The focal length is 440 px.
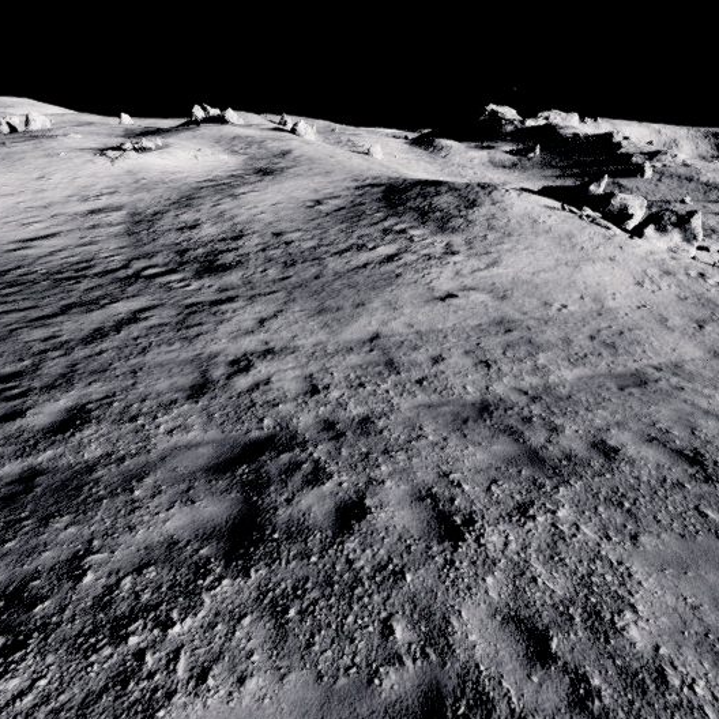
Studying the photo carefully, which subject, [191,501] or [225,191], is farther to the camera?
[225,191]

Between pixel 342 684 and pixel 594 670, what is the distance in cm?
183

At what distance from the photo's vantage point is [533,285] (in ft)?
54.1

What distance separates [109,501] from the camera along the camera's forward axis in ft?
15.6

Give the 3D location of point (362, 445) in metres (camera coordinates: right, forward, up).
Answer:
(0.04, 6.43, -1.27)

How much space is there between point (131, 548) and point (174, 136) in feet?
220

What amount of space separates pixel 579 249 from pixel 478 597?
21052 mm

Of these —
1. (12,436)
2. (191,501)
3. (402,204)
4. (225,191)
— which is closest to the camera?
(191,501)

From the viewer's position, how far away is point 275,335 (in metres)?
11.0

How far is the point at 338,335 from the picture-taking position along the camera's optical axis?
1124cm

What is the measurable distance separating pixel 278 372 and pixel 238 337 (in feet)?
7.99

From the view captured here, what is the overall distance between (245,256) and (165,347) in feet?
33.5

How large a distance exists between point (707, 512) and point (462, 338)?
22.4 feet

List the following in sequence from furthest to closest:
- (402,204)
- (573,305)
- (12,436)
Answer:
(402,204) > (573,305) > (12,436)

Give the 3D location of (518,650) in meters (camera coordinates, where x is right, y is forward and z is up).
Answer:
(1.18, 3.39, -2.18)

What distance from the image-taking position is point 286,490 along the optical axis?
523 centimetres

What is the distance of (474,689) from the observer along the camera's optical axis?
3.06 m

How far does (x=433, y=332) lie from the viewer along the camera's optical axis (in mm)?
11873

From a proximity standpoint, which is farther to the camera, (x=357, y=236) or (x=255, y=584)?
(x=357, y=236)

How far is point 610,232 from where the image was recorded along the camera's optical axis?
24918mm

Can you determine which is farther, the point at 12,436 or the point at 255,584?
the point at 12,436

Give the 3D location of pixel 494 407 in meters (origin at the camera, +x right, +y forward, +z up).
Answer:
(2.42, 8.05, -0.86)

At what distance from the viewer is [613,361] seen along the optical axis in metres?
10.8
